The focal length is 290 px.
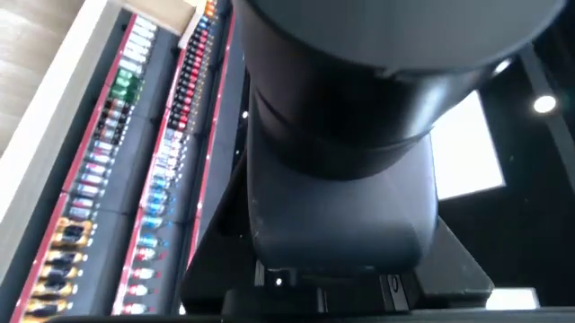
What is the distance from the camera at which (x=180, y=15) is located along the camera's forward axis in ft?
2.590

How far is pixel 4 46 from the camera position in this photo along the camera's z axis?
521mm

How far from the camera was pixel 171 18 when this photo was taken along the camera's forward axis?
0.797 m

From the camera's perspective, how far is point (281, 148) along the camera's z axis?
0.062m

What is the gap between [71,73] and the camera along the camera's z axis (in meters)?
0.412

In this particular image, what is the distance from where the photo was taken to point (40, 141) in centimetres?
36.5
